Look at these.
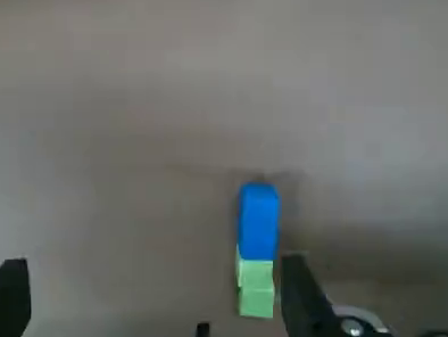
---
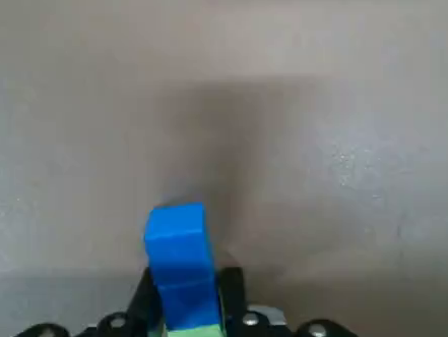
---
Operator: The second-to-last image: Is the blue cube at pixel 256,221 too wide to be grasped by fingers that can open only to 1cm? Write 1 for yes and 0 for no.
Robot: 1
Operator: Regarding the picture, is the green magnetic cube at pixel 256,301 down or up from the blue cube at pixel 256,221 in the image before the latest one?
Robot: down
